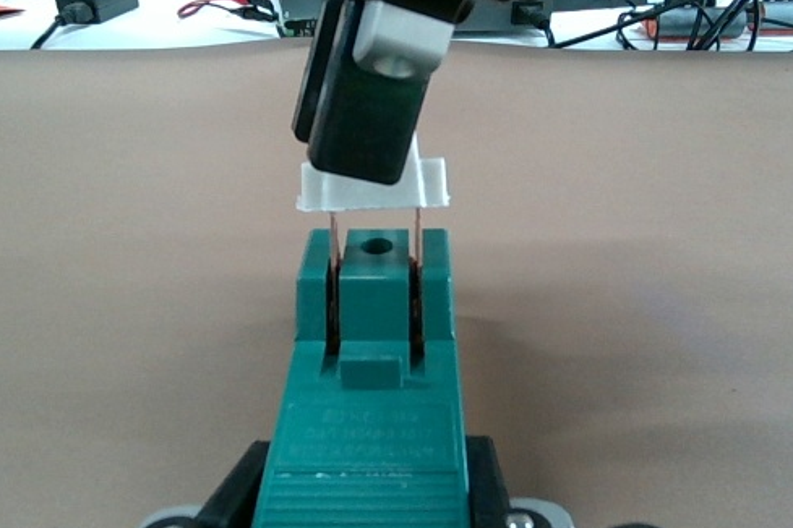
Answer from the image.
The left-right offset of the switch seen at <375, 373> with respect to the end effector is 2 millimeters right.
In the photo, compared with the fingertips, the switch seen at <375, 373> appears higher.
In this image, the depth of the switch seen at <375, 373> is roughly 151 millimeters.
